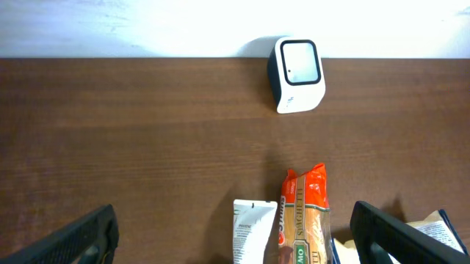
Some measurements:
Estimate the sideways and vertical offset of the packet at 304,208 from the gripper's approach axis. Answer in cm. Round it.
Shift 10 cm right and 19 cm down.
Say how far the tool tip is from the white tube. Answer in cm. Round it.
Estimated at 27 cm.
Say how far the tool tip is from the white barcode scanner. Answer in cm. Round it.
Estimated at 41 cm.
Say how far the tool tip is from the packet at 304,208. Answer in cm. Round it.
Estimated at 29 cm.
